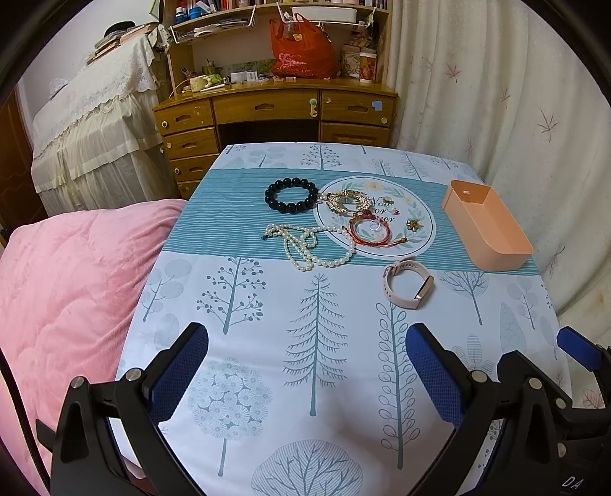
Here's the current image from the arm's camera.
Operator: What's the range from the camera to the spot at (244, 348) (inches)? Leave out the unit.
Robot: 9.0
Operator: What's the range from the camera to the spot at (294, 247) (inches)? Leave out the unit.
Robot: 12.4
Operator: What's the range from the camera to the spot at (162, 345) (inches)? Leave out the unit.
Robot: 8.8
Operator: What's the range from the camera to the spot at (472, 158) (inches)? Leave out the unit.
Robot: 20.0
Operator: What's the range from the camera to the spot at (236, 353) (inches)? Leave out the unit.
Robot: 8.9
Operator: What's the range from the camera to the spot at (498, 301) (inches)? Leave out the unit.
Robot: 9.8
